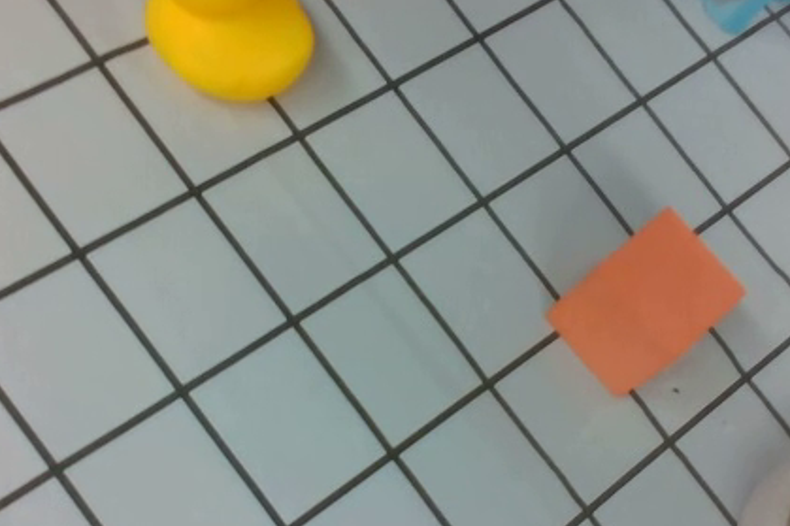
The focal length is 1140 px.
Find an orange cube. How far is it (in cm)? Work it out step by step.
Position in the image: (662, 291)
Edges: (582, 361), (708, 250)
Size in the image = sqrt((708 - 582)**2 + (361 - 250)**2) = 168 px
Real size ~ 4.9 cm
Distance from the camera = focal length * real size / size in the image = 1140 * 4.9 / 168 = 33.2 cm
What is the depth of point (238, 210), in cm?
33.7
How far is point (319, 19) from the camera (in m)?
0.369
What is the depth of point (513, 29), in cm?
39.3
